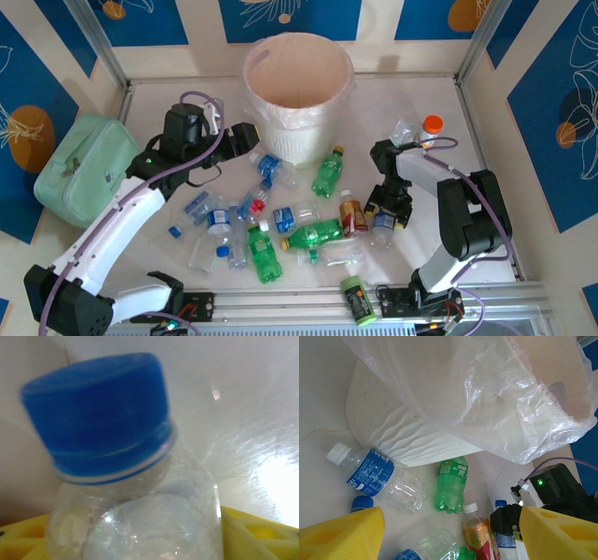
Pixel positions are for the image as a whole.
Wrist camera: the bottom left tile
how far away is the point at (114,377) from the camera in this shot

6.1 cm

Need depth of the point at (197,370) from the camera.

6.4 cm

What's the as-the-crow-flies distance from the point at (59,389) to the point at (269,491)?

12.3 cm

